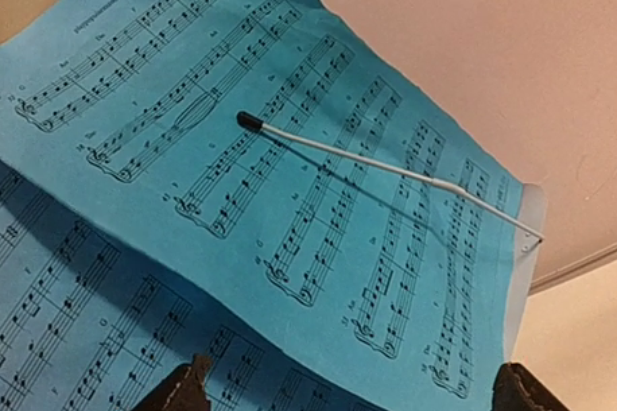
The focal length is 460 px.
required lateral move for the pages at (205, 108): Left
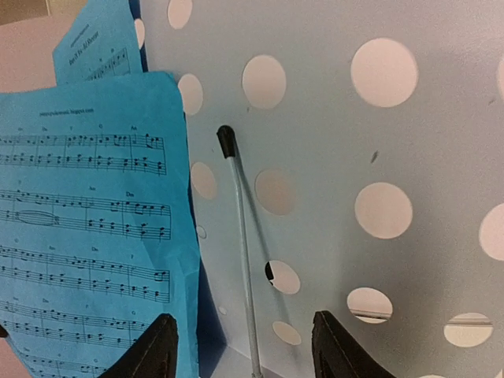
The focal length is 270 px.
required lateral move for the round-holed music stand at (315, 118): Right
